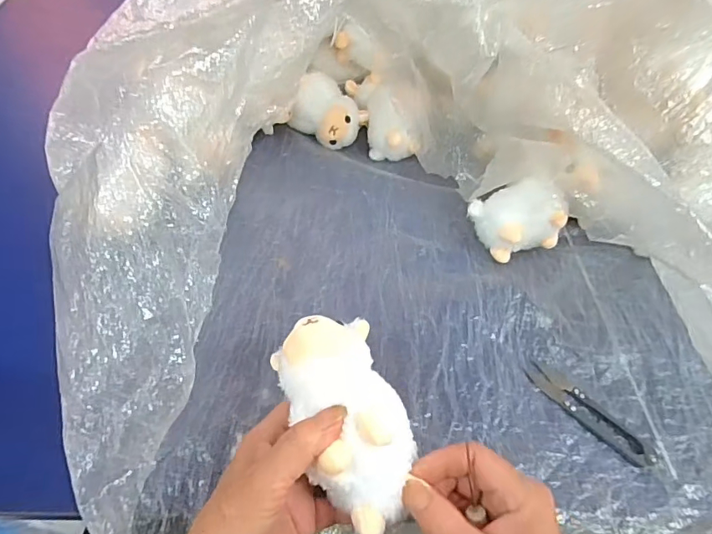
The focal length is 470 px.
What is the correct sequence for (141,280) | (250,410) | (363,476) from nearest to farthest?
(363,476) → (141,280) → (250,410)

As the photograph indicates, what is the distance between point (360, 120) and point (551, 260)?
0.252 m

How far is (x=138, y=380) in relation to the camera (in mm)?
303

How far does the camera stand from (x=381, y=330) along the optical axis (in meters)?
0.405

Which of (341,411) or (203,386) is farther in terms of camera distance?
(203,386)

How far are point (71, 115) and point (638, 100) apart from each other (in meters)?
0.459

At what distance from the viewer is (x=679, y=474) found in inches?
14.40

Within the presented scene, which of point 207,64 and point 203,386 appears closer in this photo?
point 207,64

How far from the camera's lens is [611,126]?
0.360 metres

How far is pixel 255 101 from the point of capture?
0.370 m

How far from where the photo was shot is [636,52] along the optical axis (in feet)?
1.324

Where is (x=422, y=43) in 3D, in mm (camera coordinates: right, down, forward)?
(55, -186, 397)

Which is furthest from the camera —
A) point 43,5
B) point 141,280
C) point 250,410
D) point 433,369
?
point 43,5

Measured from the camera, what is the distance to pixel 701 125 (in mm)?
394

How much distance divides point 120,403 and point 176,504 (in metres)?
0.076

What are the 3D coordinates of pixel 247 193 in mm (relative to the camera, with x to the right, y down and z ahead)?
(-115, -77, 488)

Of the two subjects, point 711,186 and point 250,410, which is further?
point 711,186

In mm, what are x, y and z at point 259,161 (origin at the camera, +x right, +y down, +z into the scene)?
(-108, -118, 518)

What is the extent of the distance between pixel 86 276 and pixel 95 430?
0.101 metres

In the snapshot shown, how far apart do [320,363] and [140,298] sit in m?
0.128

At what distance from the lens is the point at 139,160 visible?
0.301 m

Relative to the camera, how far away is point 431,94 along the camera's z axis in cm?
49.1

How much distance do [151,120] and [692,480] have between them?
0.459 meters
